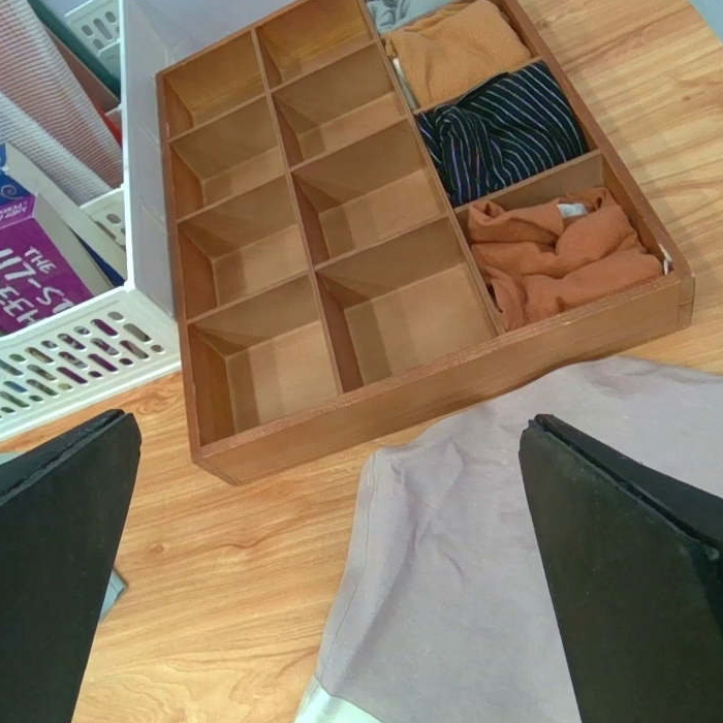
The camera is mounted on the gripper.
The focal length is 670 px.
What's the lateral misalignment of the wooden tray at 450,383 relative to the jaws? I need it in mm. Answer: right by 62 mm
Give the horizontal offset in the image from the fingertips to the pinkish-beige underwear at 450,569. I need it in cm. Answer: right by 6.0 cm
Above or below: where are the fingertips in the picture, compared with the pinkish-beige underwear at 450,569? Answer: above
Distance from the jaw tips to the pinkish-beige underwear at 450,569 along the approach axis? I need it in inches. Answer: 1.6 in
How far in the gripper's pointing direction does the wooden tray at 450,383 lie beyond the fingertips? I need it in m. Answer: 0.118 m
